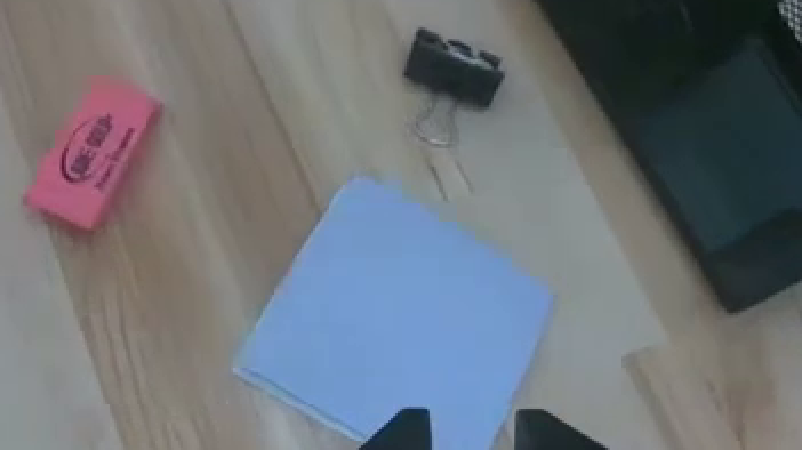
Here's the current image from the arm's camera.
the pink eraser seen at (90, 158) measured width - 2 cm
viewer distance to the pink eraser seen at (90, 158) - 21 cm
